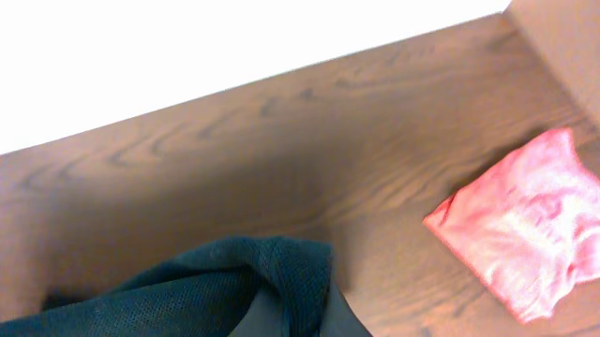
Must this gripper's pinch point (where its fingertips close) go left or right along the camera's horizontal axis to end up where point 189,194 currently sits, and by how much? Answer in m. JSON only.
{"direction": "left", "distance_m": 0.203}

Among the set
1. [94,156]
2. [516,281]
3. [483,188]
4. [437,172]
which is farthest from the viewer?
[94,156]

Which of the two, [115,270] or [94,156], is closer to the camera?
[115,270]

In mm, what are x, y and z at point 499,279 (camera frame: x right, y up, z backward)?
(282, -157, -420)

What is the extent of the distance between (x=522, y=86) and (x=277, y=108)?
46.3 centimetres

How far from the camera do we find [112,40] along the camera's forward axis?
0.500 metres

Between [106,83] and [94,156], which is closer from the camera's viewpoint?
[106,83]

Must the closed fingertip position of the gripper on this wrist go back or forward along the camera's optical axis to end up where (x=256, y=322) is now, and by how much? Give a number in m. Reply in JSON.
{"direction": "back", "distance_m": 0.034}

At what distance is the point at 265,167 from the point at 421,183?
27.7 cm

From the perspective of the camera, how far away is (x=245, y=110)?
631 mm

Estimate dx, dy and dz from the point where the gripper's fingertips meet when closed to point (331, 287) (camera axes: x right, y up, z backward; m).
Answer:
(0.009, 0.005, 0.021)

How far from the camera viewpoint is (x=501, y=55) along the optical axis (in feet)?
1.947

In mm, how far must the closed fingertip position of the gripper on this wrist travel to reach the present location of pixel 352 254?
416

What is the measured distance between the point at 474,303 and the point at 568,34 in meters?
0.482

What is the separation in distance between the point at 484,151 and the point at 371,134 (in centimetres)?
19.3

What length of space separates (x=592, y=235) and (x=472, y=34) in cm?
42.7

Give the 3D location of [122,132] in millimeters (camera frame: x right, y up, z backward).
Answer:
(-380, 76, -658)

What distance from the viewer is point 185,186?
1.910 feet

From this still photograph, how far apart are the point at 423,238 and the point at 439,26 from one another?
0.455 m

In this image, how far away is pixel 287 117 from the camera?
2.000 ft

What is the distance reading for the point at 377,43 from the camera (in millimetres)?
645

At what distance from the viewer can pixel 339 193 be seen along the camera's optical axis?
0.531 metres

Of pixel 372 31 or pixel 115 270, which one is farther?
pixel 372 31

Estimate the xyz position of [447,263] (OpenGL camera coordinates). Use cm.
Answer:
(23.0, -14.7, -46.2)

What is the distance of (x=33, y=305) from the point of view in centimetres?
53.1

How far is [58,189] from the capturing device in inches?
24.52

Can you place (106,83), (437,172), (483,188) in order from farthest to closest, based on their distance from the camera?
1. (106,83)
2. (437,172)
3. (483,188)
